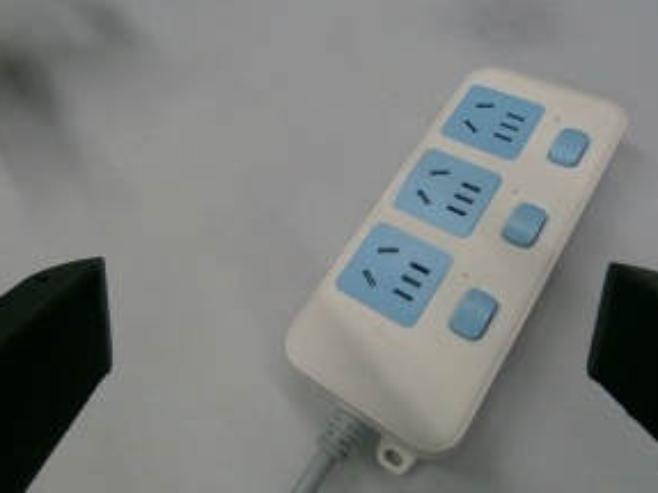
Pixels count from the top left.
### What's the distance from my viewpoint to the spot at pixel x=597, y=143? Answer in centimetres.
20.6

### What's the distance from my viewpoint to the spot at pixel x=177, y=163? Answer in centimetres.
27.5

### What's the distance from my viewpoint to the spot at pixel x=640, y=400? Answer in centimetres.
8.8

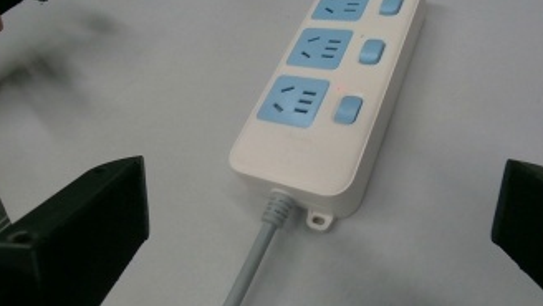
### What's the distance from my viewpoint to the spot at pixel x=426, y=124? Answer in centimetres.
19.8

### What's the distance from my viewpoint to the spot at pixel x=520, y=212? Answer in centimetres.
8.3

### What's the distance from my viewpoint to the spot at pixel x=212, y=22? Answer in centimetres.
32.3

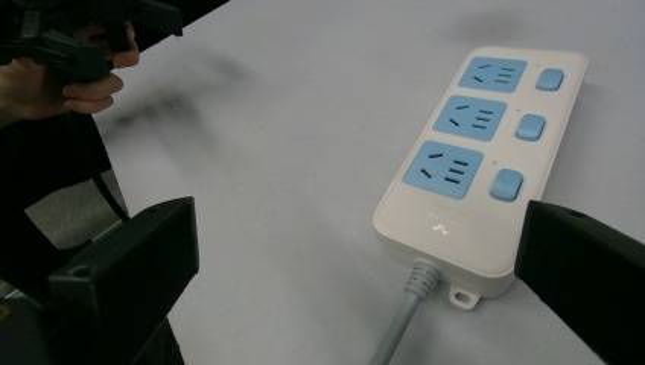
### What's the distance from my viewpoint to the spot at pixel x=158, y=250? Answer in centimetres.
7.5

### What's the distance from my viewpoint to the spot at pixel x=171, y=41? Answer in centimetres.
50.7

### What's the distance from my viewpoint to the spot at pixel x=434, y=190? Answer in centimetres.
17.3

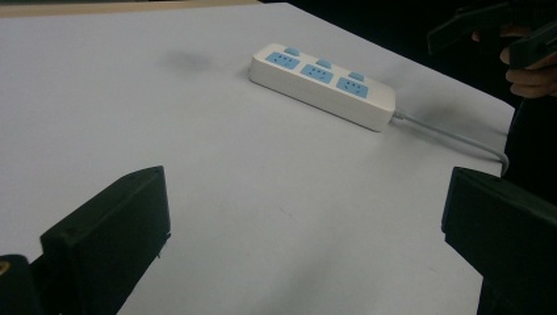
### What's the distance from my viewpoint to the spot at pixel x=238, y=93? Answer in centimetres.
30.5

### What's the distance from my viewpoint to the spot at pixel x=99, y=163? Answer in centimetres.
19.3

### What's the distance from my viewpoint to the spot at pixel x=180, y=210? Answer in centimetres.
18.0

